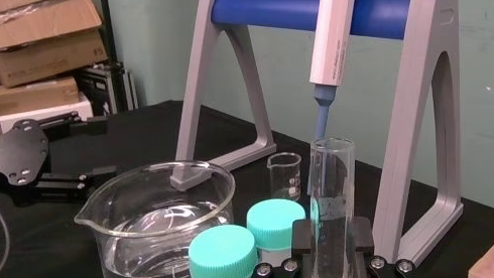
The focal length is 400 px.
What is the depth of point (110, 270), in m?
0.237
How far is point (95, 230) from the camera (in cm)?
22.8
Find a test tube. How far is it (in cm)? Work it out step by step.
Position in the image: (331, 154)
Edge pixels: (312, 225), (350, 225)
Size in pixels = 350 - 312 = 38 px
Real size ≈ 1.5 cm
Distance from the camera = focal length · real size / size in pixels = 400 · 1.5 / 38 = 15.8 cm
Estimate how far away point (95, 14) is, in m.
1.684
